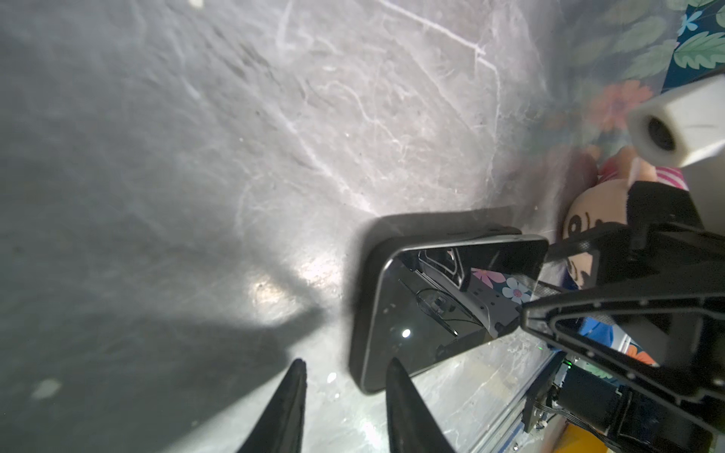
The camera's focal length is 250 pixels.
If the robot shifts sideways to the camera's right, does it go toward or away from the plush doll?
Toward
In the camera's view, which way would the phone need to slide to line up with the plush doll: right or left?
Right
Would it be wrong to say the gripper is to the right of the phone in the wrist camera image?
Yes
